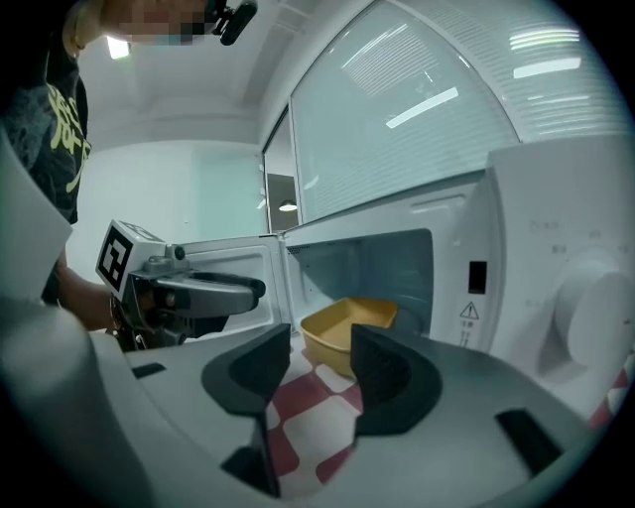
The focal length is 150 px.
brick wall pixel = No brick wall in this image.
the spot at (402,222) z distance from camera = 119 mm.
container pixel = (346,322)
